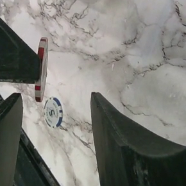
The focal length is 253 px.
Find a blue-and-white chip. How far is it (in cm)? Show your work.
Location: (53, 111)
Opposite edges: (51, 97), (55, 127)
Span in the image = sqrt((55 - 51)**2 + (127 - 97)**2) = 30 px
Real span ~ 4.0 cm
Depth = focal length * real span / span in the image = 253 * 4.0 / 30 = 33.7 cm
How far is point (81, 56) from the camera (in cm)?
29.0
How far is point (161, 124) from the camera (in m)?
0.205
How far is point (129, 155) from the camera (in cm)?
6.1
